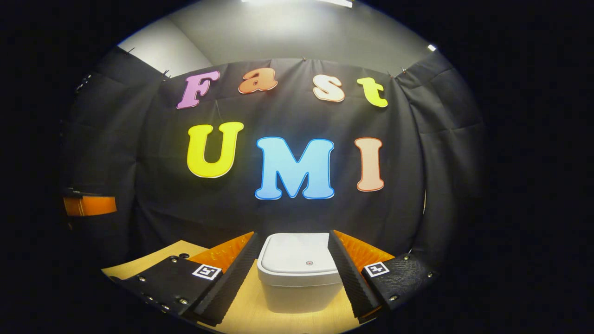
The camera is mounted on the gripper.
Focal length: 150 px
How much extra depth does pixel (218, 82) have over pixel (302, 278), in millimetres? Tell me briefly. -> Relative to the camera, pixel (218, 82) is deeper than pixel (302, 278) by 395 millimetres.
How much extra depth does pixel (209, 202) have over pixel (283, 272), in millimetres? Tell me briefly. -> Relative to the camera, pixel (209, 202) is deeper than pixel (283, 272) by 358 millimetres.
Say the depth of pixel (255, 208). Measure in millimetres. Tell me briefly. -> Along the camera's viewing axis, pixel (255, 208) is 580 millimetres out.
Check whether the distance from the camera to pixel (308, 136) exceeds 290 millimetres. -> yes
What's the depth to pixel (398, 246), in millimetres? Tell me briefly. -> Seen from the camera, pixel (398, 246) lies at a depth of 567 millimetres.
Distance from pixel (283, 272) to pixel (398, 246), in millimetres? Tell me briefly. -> From pixel (398, 246) to pixel (283, 272) it is 755 millimetres.
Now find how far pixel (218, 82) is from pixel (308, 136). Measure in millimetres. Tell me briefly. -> Measured in 3D, the distance from pixel (308, 136) to pixel (218, 82) is 614 millimetres.
